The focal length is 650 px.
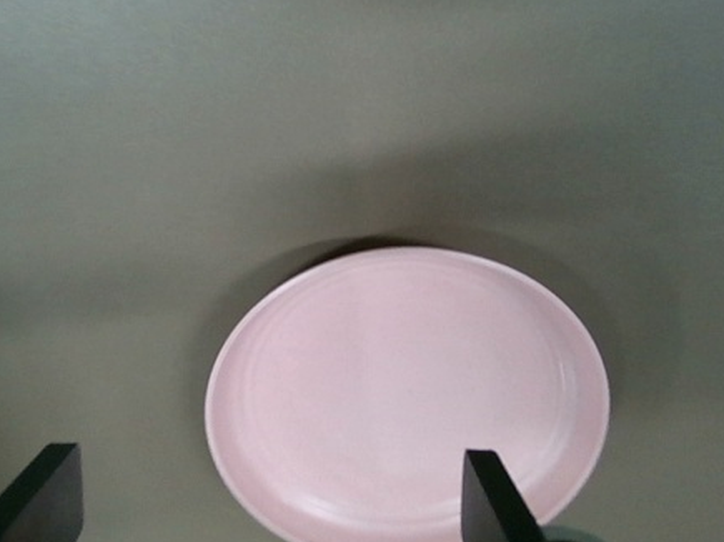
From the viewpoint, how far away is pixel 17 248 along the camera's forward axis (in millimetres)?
301

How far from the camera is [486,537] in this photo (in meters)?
0.134

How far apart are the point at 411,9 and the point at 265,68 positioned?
0.066m

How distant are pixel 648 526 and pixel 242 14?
36.3cm

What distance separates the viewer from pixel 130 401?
1.128 feet

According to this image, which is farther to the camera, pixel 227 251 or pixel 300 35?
pixel 227 251

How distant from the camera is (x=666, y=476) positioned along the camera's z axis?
380 millimetres

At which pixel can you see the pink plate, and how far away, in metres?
(406, 403), 0.348 metres

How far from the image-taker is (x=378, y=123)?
0.282m

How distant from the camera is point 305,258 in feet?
1.020

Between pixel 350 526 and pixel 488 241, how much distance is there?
7.18 inches

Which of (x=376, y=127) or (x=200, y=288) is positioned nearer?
(x=376, y=127)

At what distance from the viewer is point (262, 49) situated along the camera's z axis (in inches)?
10.46

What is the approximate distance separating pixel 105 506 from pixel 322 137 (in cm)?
25.7

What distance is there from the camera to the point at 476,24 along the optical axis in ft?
0.872

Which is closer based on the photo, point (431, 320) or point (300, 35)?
point (300, 35)

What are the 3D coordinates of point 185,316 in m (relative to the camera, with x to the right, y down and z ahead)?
(-0.089, 0.023, 0.322)

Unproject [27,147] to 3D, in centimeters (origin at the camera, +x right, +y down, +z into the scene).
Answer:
(-15.2, -5.6, 27.9)
